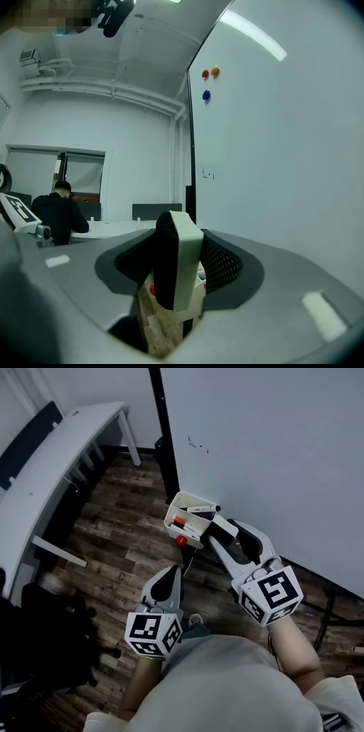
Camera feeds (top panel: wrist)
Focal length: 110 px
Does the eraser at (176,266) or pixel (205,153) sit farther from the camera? Pixel (205,153), I'd say.
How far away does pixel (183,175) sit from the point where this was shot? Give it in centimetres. I'd estimate 198.2 centimetres.
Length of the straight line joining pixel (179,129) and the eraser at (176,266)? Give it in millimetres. Close to 2319 millimetres.
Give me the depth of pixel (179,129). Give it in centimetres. Roughly 208.0 centimetres from the viewpoint.
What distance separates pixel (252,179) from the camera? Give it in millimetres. Depth: 137 millimetres.
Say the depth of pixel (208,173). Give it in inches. Roughly 9.3 inches from the viewpoint.
